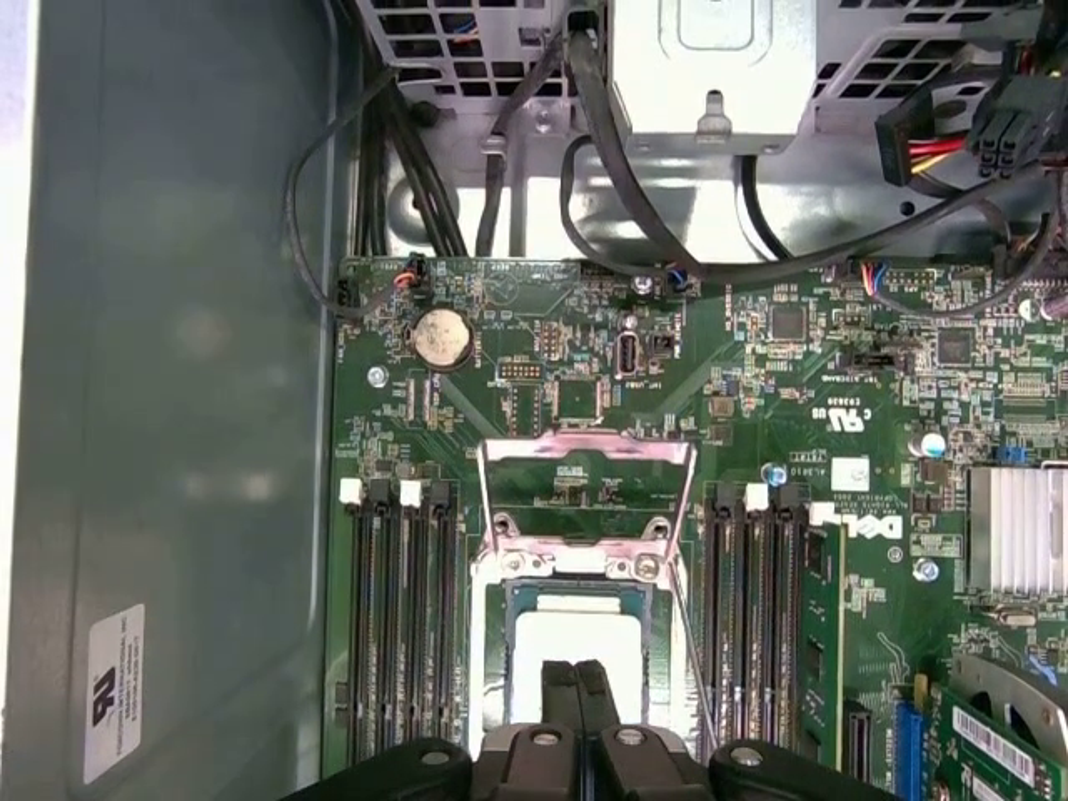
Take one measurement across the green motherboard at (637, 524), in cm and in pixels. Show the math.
Real span ≈ 22.5 cm
Edge pixels: (329, 516), (966, 534)
Span in pixels = √((966 − 329)² + (534 − 516)²) = 637 px
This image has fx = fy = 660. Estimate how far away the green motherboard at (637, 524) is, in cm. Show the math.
Depth = focal length × real span ÷ span in pixels = 660 × 22.5 ÷ 637 = 23.3 cm
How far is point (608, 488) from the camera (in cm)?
23.5
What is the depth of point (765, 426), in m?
0.233
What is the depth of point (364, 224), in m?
0.255
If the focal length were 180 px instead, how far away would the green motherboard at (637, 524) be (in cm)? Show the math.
Depth = focal length × real span ÷ span in pixels = 180 × 22.5 ÷ 637 = 6.4 cm
